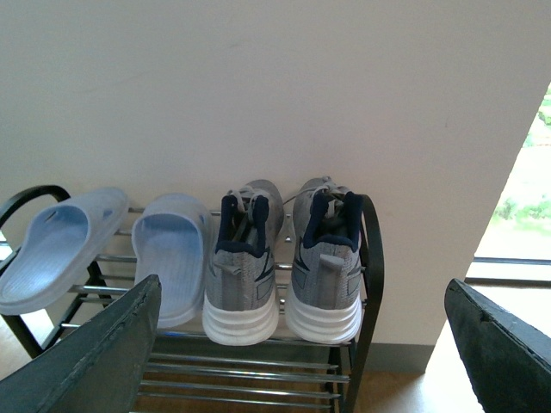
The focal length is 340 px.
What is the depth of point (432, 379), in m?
0.851
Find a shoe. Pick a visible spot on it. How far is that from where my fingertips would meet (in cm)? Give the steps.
Where the fingertips would meet: at (302, 287), depth ≈ 10.0 cm
Shoe: at (242, 301), depth ≈ 34.4 cm
Forward = object depth - fingertip depth = 34.4 - 10.0 = 24.4 cm
Right of the fingertips ≈ -4.1 cm
Down from the fingertips ≈ 6.9 cm
Distance = √(forward² + right² + down²) = √(24.4² + (-4.1)² + 6.9²) = 25.7 cm
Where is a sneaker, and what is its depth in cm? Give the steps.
Pixel: (322, 303)
Edge pixels: (294, 260), (359, 260)
Size in pixels = 359 - 294 = 65 px
Real size ≈ 6.6 cm
Distance = focal length · real size / size in pixels = 340 · 6.6 / 65 = 34.5 cm
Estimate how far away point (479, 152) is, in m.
0.521
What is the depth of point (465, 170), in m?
0.538
